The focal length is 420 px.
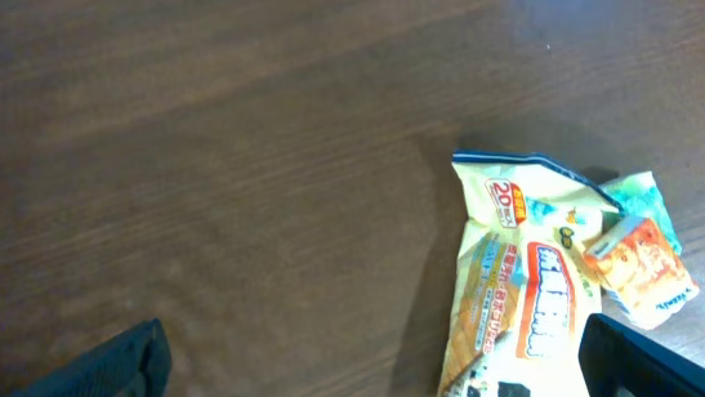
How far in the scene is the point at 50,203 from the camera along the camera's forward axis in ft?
1.15

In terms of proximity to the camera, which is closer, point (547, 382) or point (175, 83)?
point (547, 382)

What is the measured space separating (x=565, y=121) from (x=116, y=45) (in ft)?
1.28

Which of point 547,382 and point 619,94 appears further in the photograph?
point 619,94

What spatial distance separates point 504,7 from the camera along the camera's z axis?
36.5cm

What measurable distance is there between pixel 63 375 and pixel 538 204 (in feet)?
1.01

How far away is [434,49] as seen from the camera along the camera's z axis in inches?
14.23

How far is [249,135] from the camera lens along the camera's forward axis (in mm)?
354

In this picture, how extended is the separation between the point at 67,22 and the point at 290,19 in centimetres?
18.6

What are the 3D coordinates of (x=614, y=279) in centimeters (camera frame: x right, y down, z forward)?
(19.1, 5.9, 29.2)

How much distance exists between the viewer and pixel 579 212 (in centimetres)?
31.3

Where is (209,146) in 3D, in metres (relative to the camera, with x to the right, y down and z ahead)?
(-0.118, -0.043, 0.353)

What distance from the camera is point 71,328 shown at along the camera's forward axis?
0.34 meters

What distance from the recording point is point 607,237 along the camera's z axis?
0.30 m

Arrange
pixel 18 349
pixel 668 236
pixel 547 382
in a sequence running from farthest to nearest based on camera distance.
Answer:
pixel 18 349 > pixel 668 236 > pixel 547 382

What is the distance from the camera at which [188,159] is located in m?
0.35

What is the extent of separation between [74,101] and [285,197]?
0.630 ft

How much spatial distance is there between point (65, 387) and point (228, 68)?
1.068ft

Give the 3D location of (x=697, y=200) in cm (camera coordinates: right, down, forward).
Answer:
(30.8, 0.2, 35.1)

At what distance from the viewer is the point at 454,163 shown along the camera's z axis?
0.33 meters

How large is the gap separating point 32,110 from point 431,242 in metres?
0.34

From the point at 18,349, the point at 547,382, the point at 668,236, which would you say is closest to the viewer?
the point at 547,382

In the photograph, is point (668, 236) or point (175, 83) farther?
point (175, 83)
